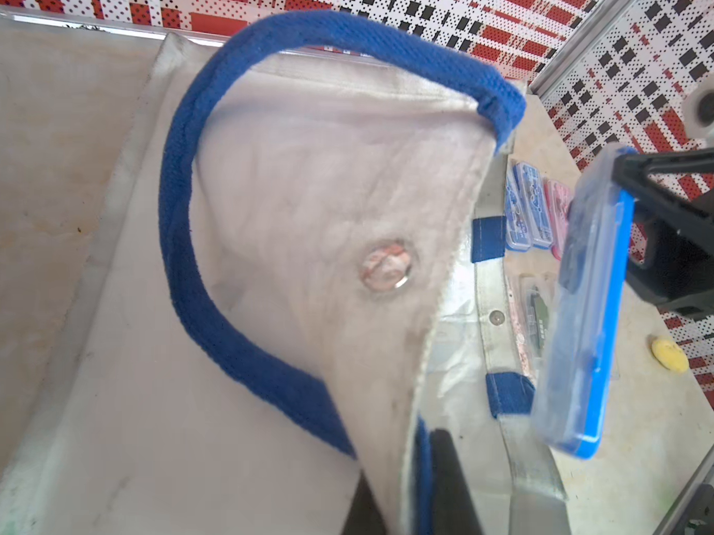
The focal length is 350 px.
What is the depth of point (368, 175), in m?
0.116
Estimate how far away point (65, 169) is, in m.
0.312
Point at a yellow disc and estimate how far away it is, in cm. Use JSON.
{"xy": [670, 355], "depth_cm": 59.6}
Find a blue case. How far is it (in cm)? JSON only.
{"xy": [529, 179], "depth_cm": 61.9}
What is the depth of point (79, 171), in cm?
31.6
